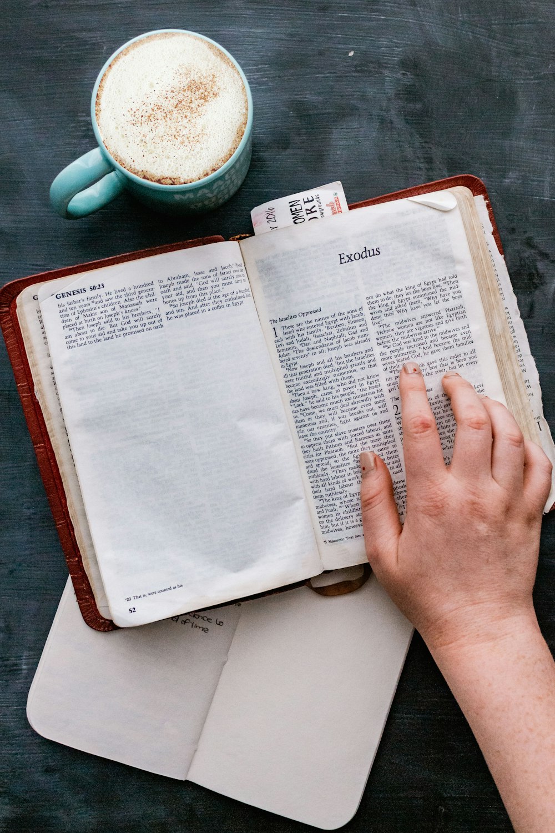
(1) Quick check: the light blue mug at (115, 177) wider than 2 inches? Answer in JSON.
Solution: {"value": true}
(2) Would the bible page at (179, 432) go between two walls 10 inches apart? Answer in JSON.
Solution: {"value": true}
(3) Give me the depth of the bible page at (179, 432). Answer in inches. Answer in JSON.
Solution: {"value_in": 18.1}
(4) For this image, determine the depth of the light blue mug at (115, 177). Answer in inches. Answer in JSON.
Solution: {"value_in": 16.5}
